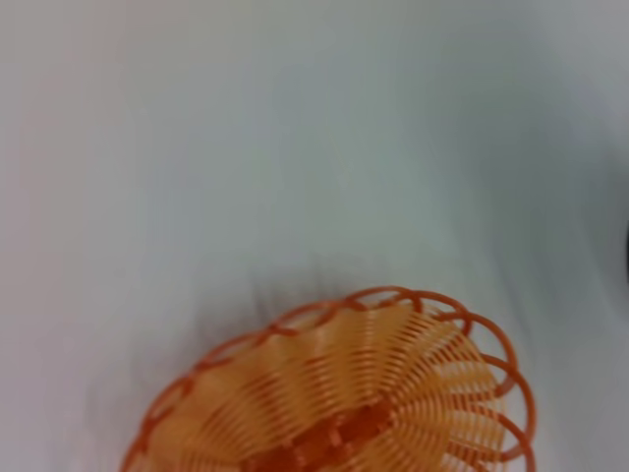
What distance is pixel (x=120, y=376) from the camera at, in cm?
about 27.4 cm

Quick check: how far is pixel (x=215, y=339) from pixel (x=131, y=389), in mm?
about 43 mm

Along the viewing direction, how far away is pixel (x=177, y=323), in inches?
about 11.0 in

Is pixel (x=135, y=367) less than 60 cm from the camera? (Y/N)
Y

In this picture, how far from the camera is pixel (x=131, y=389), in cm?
about 27.4 cm

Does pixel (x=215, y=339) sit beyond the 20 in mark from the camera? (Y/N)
N

